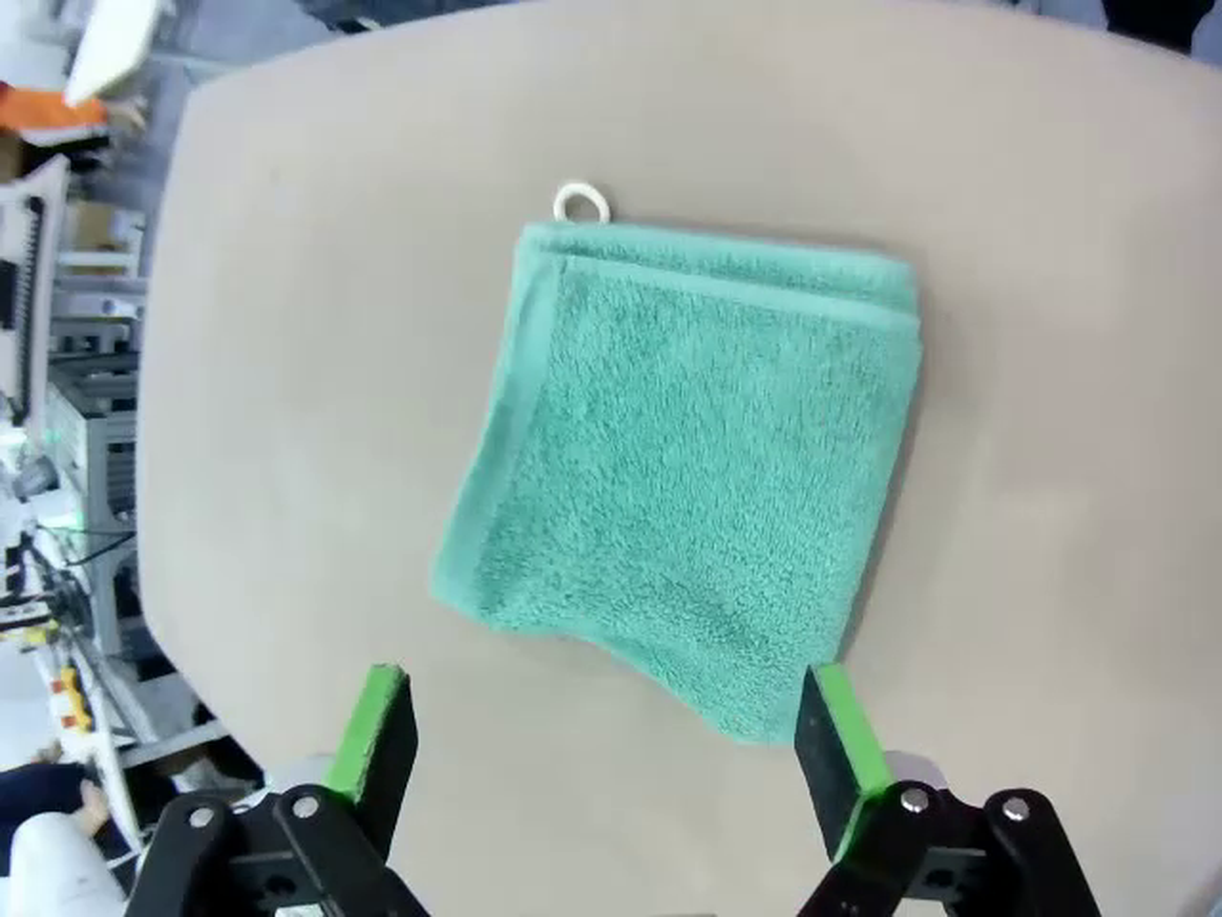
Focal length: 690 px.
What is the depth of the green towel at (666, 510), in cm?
28.0
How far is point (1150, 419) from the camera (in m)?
0.181
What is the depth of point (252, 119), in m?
0.452
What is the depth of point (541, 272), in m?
0.289
